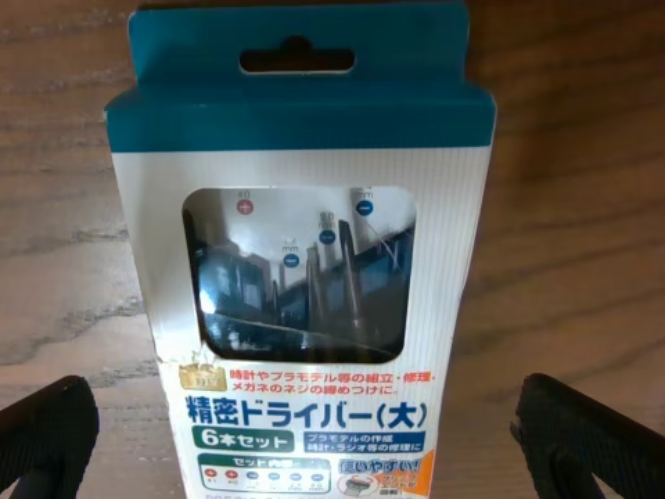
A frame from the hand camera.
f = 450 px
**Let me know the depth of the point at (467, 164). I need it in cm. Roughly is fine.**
9 cm.

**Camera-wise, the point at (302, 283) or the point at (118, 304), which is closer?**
The point at (302, 283).

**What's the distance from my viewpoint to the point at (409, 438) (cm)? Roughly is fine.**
12 cm.

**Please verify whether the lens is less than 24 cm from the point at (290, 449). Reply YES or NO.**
YES.

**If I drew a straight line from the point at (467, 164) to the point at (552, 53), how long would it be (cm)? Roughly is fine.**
4 cm.

